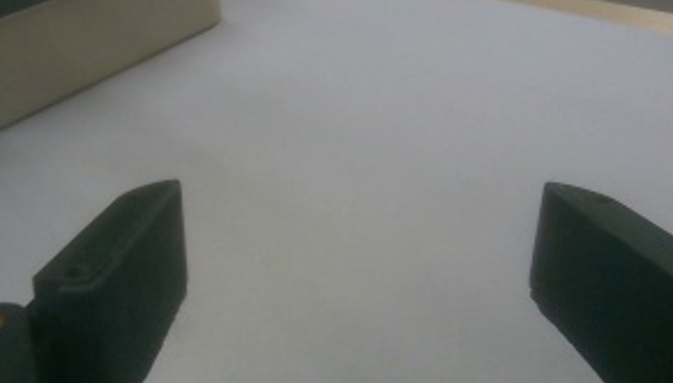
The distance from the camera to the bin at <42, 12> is 33.2 cm.
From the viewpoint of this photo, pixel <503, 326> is 21.7 cm away.
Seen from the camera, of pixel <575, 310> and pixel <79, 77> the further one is pixel <79, 77>.
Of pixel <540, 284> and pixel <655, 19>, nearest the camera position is pixel <540, 284>.
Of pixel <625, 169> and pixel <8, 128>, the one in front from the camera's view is pixel <625, 169>.
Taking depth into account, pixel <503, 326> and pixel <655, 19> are 40.2 cm apart.
